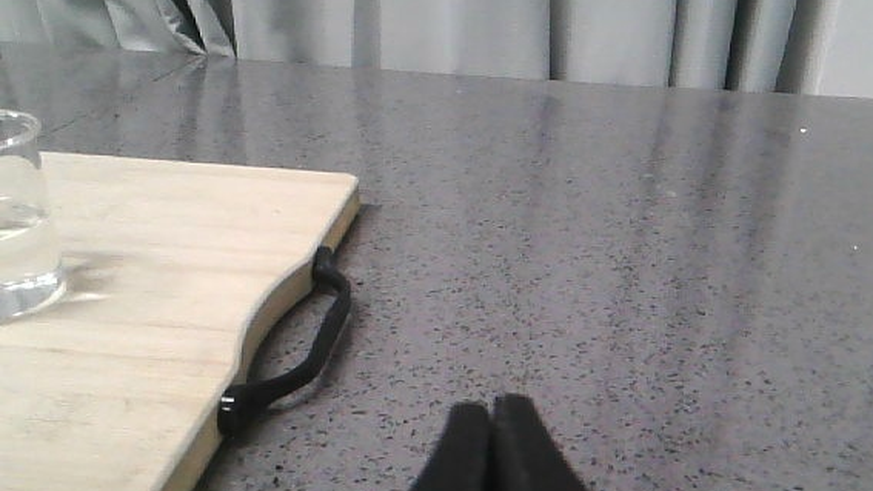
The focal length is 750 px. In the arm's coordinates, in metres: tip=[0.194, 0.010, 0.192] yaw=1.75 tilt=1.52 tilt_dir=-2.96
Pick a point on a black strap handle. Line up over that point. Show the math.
Black strap handle: at (331, 330)
Going straight down, the gripper lands: below the image
Offset right in the image ≈ -0.057 m
Offset up in the image ≈ 0.145 m
Image right, in the arm's axes = (cos(yaw), sin(yaw)) = (cos(1.75), sin(1.75)) = (-0.178, 0.984)
Image up, in the arm's axes = (-sin(yaw), cos(yaw)) = (-0.984, -0.178)
Move = offset right * image right + offset up * image up = -0.057 * (-0.178, 0.984) + 0.145 * (-0.984, -0.178) = (-0.133, -0.082) m
Target = tip + move = (0.194, 0.010) + (-0.133, -0.082) = (0.061, -0.072) m
Length of the move = sqrt((-0.133)^2 + (-0.082)^2) = 0.156 m
Lined up to begin with (within 0.02 m)? 0.156 >= 0.02, so no
